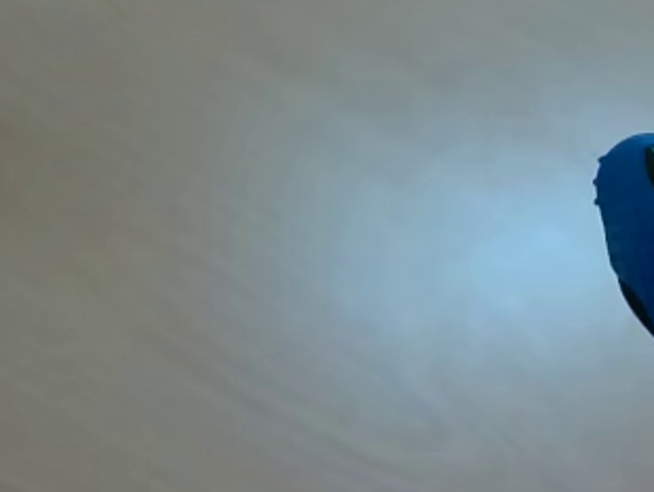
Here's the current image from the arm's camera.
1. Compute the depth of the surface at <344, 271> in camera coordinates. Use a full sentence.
The distance between the lens and the surface at <344, 271> is 29.6 cm.
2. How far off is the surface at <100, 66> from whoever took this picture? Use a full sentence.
From the viewpoint of this photo, the surface at <100, 66> is 30.5 cm away.
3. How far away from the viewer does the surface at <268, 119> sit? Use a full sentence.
The camera is separated from the surface at <268, 119> by 30.9 cm.
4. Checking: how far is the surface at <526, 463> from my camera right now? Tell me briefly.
The depth of the surface at <526, 463> is 28.6 cm.
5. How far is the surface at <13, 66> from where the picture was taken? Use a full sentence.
From the lens, the surface at <13, 66> is about 30.0 cm away.
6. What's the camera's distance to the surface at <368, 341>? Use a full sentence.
The camera sees the surface at <368, 341> at a depth of 29.1 cm.
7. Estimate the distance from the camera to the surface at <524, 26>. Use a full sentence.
From where the picture was taken, the surface at <524, 26> is about 33.7 cm away.
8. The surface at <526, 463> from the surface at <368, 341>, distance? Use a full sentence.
The distance separating the surface at <526, 463> and the surface at <368, 341> is roughly 6.7 cm.
